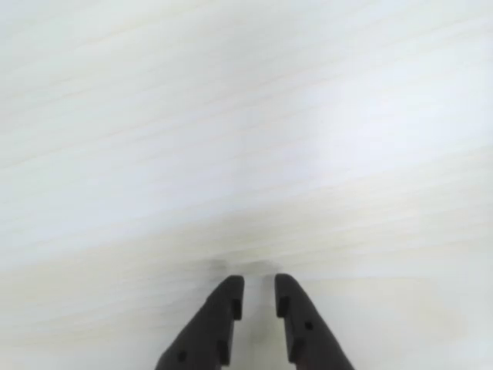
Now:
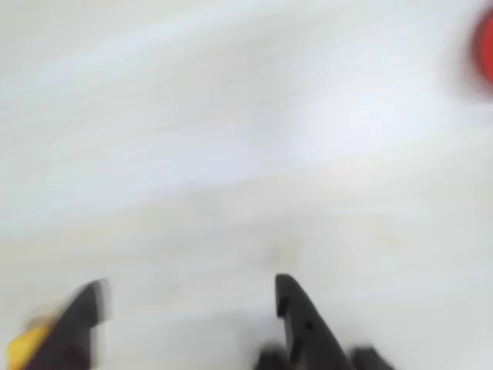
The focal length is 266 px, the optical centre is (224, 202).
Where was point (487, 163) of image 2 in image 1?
out of view
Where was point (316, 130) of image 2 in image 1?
[311, 95]
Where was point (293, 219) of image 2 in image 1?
[283, 224]
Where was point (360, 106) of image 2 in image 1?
[373, 58]
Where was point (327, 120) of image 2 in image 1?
[327, 80]
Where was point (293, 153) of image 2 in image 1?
[281, 129]
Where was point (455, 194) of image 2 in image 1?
out of view
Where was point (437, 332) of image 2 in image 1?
out of view
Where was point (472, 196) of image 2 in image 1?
out of view
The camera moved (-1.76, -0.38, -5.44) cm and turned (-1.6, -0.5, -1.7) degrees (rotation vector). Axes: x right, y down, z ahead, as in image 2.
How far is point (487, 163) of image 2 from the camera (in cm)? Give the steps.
In image 1: out of view, so can't triangulate
Depth by eye ≈ 15.7 cm
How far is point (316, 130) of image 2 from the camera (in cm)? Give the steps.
In image 1: (311, 95)
Lens distortion: small
Without the rotation = (311, 95) rotated by (1.6, 0.5, 1.7) degrees = (318, 89)
Disparity in y = 89 − 130 = -41 px
Pixels from centre = 89 − 202 = -113 px
Depth = (focal length × move down − pixels from centre × move ahead) / disparity = (266 × (-0.38) − (-113) × (-5.44)) / (-41) = (-101.08 − 614.72) / (-41) = -715.8 / (-41) = 17.5 cm
